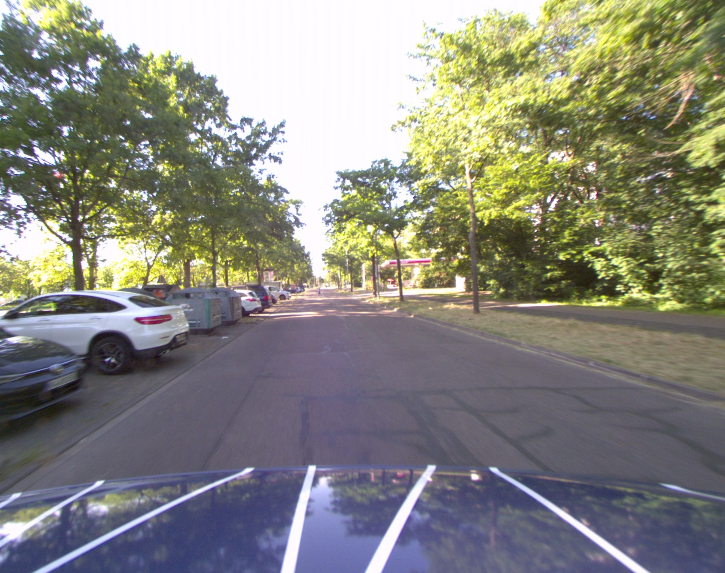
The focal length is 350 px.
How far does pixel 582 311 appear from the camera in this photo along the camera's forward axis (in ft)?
46.7

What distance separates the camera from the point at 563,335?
9200 millimetres

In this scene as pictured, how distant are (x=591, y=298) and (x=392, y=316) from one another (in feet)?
33.4

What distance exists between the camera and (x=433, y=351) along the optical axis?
8.15 metres

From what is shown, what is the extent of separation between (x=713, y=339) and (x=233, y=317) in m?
13.3

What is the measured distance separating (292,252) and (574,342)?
191ft

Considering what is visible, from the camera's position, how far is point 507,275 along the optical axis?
27049mm

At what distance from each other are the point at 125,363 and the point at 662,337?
10.9 m

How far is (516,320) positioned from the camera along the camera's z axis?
12137 millimetres

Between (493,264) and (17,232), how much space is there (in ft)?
98.0

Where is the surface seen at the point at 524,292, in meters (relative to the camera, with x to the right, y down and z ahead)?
(9.19, 0.35, 22.28)

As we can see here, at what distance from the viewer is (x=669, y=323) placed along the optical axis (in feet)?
35.0

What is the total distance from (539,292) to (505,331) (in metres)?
11.6

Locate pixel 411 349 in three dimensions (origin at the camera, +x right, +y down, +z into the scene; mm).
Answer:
(1043, 1445, 8350)

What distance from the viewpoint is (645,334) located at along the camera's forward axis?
8.97m

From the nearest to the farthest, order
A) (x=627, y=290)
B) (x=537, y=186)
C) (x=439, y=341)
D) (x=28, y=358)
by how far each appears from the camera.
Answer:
1. (x=28, y=358)
2. (x=439, y=341)
3. (x=537, y=186)
4. (x=627, y=290)

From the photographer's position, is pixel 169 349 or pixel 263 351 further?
pixel 263 351

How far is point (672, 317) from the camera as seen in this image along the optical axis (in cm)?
1156

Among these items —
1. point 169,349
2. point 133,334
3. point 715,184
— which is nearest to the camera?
point 133,334

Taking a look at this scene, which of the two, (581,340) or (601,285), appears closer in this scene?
(581,340)

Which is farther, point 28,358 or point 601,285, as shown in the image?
point 601,285

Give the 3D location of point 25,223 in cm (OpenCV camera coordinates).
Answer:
(-1538, -289, 1405)

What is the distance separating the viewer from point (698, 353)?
702 centimetres
